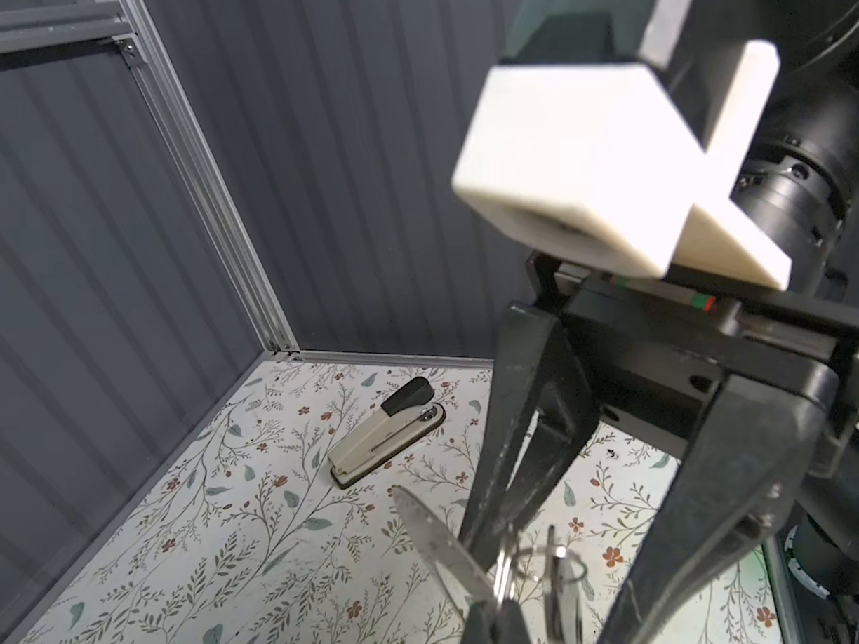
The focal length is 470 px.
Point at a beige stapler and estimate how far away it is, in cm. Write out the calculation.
Location: (387, 432)
Opposite edges: (330, 466), (432, 398)
Span in pixels = √((432 - 330)² + (466 - 398)²) = 123 px
Real span ≈ 14.2 cm
Distance = focal length × real span / span in pixels = 470 × 14.2 / 123 = 54.3 cm
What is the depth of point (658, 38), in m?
0.060
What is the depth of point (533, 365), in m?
0.144
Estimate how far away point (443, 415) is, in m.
0.625
